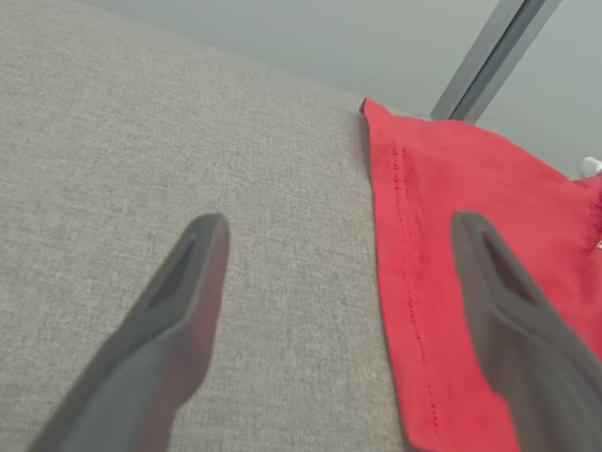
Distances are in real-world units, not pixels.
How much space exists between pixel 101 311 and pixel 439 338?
114 mm

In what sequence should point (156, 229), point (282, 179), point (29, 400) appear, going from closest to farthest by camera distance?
point (29, 400) → point (156, 229) → point (282, 179)

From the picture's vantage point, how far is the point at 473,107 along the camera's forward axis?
703mm

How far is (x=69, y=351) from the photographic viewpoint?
158mm

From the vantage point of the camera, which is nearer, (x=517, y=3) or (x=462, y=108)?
(x=517, y=3)

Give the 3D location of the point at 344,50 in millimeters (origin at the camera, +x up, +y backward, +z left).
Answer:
(202, -632, -50)

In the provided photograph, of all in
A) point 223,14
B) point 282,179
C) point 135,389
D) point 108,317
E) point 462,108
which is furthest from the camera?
point 462,108

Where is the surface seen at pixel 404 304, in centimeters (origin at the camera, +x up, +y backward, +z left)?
(-3.0, -21.2, -4.0)

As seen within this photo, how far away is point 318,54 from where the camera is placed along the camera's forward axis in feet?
2.076

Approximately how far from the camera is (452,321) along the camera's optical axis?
0.211 meters

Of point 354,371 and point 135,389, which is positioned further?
point 354,371

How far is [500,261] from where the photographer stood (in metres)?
0.088

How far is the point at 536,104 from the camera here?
70.0cm

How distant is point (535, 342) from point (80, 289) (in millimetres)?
139

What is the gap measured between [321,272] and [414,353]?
45 millimetres

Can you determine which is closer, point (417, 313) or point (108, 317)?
point (108, 317)

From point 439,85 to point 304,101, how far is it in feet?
1.302

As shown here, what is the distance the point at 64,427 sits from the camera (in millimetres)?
67

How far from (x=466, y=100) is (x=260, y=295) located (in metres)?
0.585

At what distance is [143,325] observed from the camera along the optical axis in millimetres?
81

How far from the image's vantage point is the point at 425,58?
0.643 meters

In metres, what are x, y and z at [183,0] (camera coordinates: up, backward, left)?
(0.237, -0.586, 0.122)

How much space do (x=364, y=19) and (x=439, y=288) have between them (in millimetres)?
462
